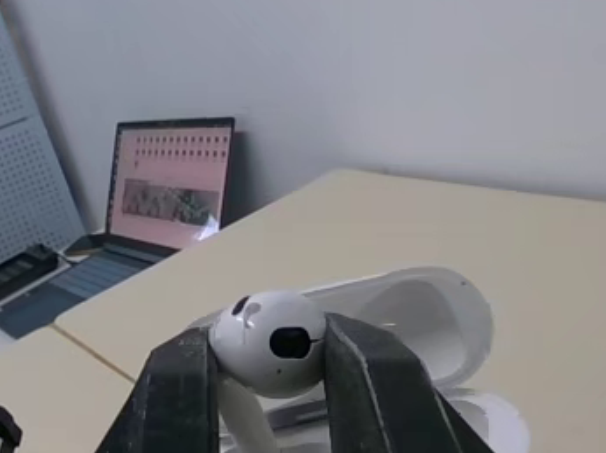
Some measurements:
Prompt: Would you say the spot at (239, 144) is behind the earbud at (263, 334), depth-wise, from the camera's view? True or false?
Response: true

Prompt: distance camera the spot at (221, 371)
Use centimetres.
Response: ~9 cm

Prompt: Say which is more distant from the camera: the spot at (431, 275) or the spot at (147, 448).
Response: the spot at (431, 275)

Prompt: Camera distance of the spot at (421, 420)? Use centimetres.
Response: ~7 cm

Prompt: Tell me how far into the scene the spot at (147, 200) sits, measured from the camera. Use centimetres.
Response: ~123 cm

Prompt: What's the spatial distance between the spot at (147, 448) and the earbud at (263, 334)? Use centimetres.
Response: ~3 cm

